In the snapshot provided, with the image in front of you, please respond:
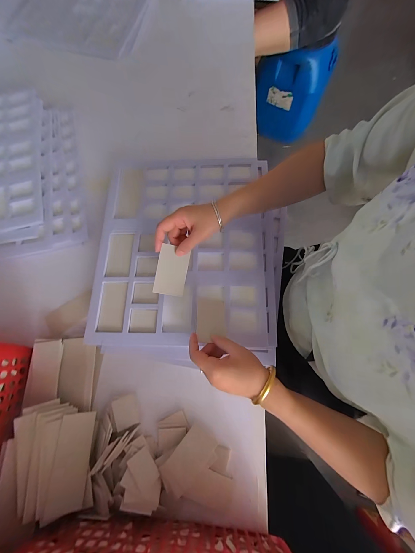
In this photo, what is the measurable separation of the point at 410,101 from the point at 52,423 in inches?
26.29

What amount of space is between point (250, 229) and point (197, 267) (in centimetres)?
14.2

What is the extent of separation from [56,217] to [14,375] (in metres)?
0.351

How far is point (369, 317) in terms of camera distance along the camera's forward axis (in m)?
0.233

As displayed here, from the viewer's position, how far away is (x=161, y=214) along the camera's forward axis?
501 mm

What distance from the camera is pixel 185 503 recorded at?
385 millimetres

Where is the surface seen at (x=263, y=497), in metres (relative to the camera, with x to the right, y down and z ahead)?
(0.100, 0.393, 0.394)

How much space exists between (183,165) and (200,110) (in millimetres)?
237

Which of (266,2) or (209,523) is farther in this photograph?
(266,2)

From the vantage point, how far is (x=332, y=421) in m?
0.303

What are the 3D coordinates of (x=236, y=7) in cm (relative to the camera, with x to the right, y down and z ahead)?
(10.4, -98.0, 80.8)

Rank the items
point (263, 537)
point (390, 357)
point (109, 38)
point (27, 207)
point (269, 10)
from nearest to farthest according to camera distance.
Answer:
point (390, 357)
point (263, 537)
point (27, 207)
point (109, 38)
point (269, 10)

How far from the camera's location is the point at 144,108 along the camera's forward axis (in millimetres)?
951

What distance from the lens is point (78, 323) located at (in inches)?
19.56

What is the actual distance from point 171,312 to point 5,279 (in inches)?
15.78

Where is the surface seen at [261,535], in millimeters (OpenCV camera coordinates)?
(88, 425, 363)

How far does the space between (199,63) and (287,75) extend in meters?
0.463

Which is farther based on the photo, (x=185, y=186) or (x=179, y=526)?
(x=185, y=186)

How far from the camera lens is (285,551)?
33.4cm

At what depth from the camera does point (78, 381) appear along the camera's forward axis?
1.448 ft

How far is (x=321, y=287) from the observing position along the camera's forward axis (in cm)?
35.8

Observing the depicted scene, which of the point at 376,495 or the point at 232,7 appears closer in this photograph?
the point at 376,495

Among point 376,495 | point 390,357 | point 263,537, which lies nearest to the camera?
point 390,357
